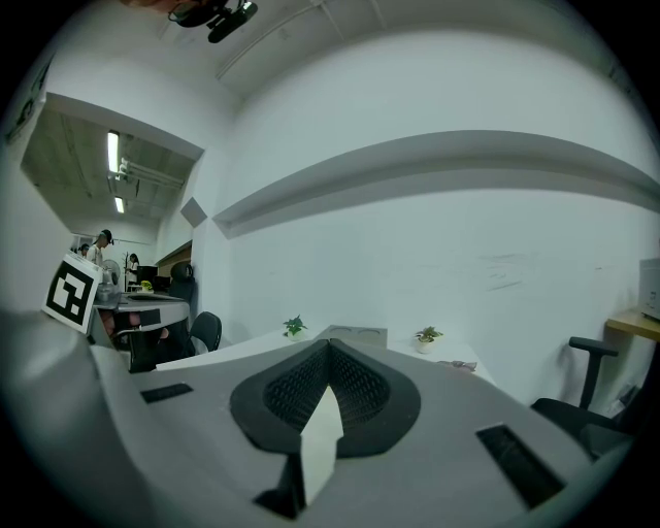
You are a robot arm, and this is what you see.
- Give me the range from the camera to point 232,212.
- 39.7 inches
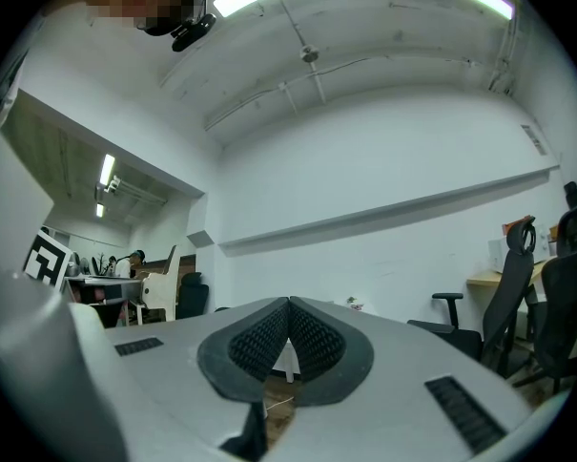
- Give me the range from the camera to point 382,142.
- 42.9 inches
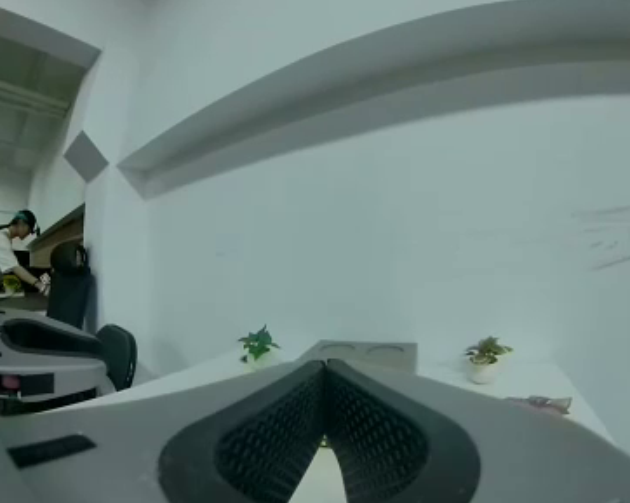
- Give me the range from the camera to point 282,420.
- 3.3 inches
